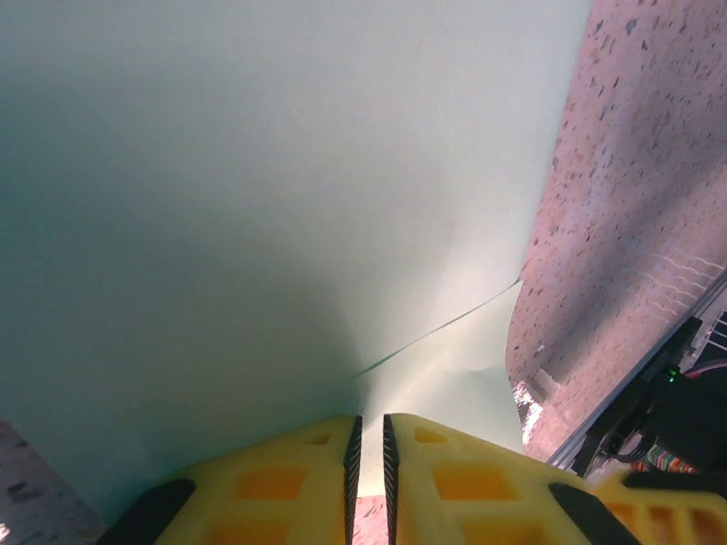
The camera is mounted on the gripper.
**Question:** In this picture, how far from the camera is the point at (418, 35) (inches)? Reply in plain English.
**Answer:** The point at (418, 35) has a depth from the camera of 2.4 inches.

**Question:** Where along the depth axis is the point at (675, 462), counting from the camera (inches)? Reply in plain English.
**Answer:** The point at (675, 462) lies at roughly 14.0 inches from the camera.

**Question:** What's the z-distance of the point at (494, 77) from the camera (inches)? Reply in plain English.
**Answer:** The distance between the lens and the point at (494, 77) is 2.9 inches.

**Question:** Less than 30 inches from the camera: is that where the point at (677, 442) is? Yes or no?
**Answer:** Yes

**Question:** camera to the point at (658, 282) distance pls
Use inches. Reply in plain English.
**Answer:** From where the picture was taken, the point at (658, 282) is about 9.5 inches away.

**Question:** What's the depth of the point at (576, 463) in this frame (inches)? Reply in plain English.
**Answer:** The distance between the lens and the point at (576, 463) is 13.0 inches.

